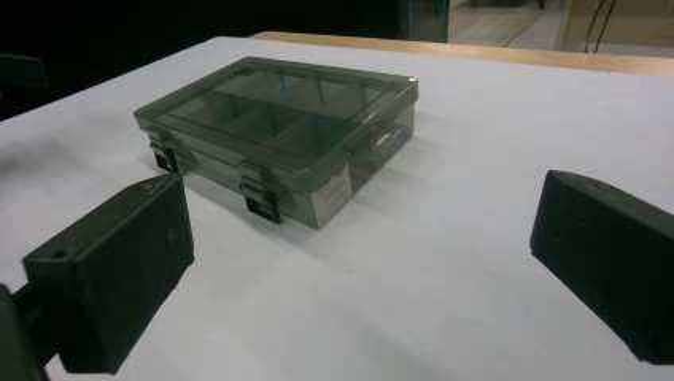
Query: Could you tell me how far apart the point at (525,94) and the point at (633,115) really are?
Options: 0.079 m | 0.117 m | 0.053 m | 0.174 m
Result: 0.079 m
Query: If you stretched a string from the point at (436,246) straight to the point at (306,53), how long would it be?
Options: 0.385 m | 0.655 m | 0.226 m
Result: 0.385 m
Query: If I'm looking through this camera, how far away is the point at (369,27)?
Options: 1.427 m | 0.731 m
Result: 1.427 m
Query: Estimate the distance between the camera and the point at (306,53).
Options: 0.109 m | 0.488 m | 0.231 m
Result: 0.488 m
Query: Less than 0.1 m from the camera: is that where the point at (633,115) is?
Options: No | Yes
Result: No
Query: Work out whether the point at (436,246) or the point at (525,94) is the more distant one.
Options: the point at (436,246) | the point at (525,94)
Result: the point at (525,94)
